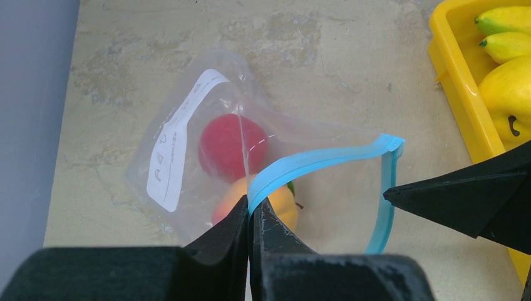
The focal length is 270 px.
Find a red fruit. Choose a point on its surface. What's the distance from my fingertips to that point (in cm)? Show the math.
Where the fingertips would meet: pixel (255, 197), depth ≈ 14.8 cm
Red fruit: pixel (231, 126), depth ≈ 28.6 cm
Ahead = object depth - fingertip depth = 28.6 - 14.8 = 13.8 cm
Right of the fingertips ≈ -3.3 cm
Down from the fingertips ≈ -5.2 cm
Distance = √(ahead² + right² + down²) = √(13.8² + (-3.3)² + (-5.2)²) = 15.1 cm
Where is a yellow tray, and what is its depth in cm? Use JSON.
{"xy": [463, 64], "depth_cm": 25.1}
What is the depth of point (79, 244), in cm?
36.8
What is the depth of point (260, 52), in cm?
36.4
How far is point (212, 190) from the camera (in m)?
0.333
